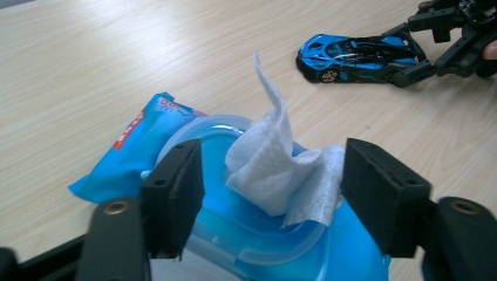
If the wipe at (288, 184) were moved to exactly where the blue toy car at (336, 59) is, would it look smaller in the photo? yes
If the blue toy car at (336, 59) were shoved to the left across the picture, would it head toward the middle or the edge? the middle
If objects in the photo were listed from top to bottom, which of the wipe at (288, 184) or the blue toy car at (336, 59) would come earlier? the blue toy car
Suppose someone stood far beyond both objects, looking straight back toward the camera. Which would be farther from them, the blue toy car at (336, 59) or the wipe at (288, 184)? the wipe
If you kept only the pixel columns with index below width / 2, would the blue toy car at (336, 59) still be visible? no
